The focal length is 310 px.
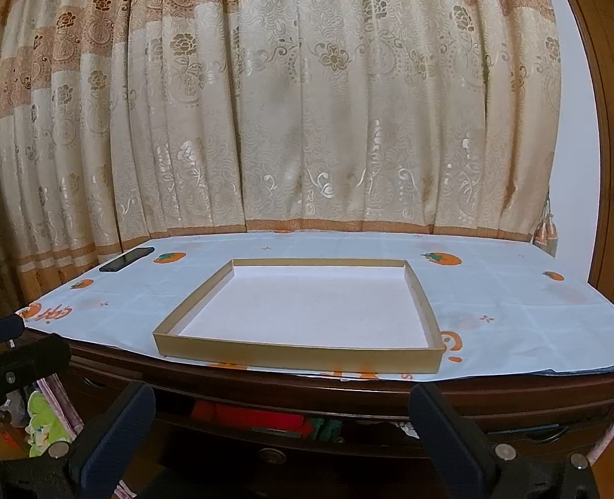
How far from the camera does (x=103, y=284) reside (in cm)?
55.2

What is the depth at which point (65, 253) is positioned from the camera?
913mm

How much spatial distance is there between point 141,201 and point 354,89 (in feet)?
2.315

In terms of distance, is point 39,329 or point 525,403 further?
point 39,329

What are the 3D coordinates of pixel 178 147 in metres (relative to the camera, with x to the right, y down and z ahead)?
(-0.354, -0.299, 0.792)

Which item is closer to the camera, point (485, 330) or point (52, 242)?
point (485, 330)

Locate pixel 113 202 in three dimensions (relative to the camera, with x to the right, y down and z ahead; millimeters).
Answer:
(-624, -176, 866)

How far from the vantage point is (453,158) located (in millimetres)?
691

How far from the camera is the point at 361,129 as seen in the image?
73.6 centimetres

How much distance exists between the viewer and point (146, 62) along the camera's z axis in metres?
0.691

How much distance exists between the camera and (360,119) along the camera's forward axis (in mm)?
727

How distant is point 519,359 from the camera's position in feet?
0.859

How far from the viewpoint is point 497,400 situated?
23.8 cm

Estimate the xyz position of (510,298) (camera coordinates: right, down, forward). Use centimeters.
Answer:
(32.3, 6.3, 40.7)

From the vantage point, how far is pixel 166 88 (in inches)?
28.68

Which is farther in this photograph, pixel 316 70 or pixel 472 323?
pixel 316 70

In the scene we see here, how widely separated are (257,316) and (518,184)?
73.1cm

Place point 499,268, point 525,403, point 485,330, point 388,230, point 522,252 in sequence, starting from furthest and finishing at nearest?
point 388,230 > point 522,252 > point 499,268 > point 485,330 > point 525,403

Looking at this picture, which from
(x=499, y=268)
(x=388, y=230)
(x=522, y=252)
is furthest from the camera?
(x=388, y=230)

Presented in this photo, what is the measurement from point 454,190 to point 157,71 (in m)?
0.869

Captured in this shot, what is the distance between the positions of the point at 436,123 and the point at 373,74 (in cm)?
19.5

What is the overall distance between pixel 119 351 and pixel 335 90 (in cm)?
72.1

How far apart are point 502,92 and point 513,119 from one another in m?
0.076
